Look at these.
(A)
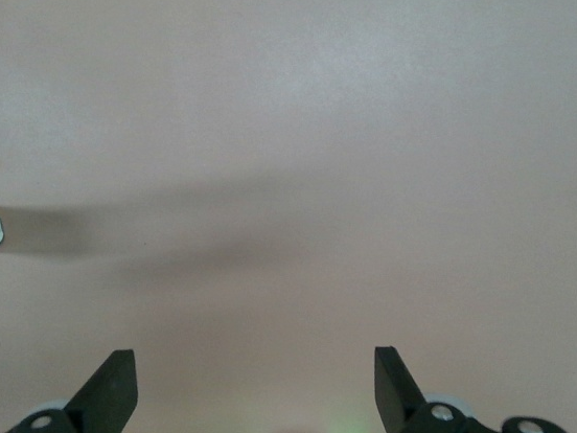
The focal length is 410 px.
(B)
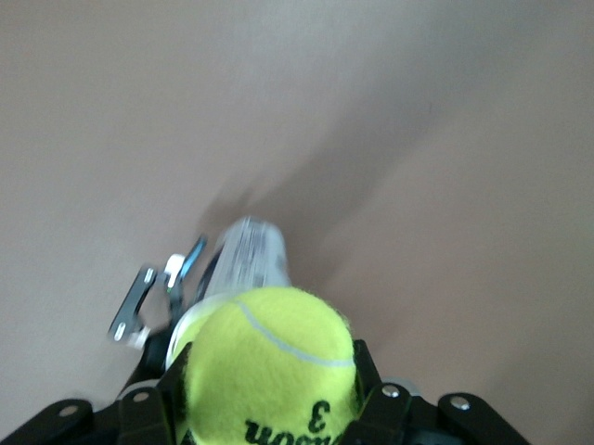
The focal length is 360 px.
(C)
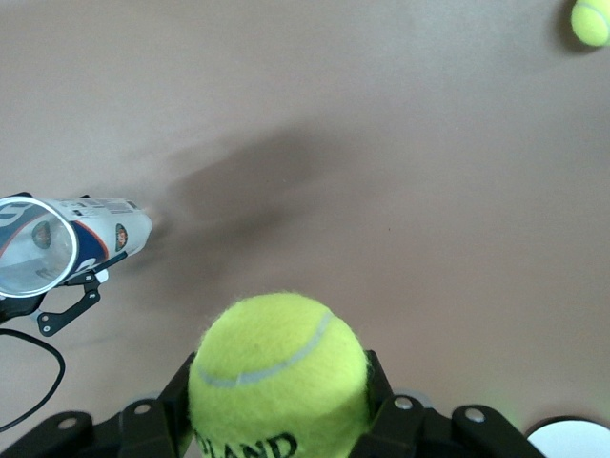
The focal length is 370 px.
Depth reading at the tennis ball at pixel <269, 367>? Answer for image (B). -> 11.4 centimetres
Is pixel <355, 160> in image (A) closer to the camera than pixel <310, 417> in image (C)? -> no
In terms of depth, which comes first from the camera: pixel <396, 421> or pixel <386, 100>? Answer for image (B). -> pixel <396, 421>
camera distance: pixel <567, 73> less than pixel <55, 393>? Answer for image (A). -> yes
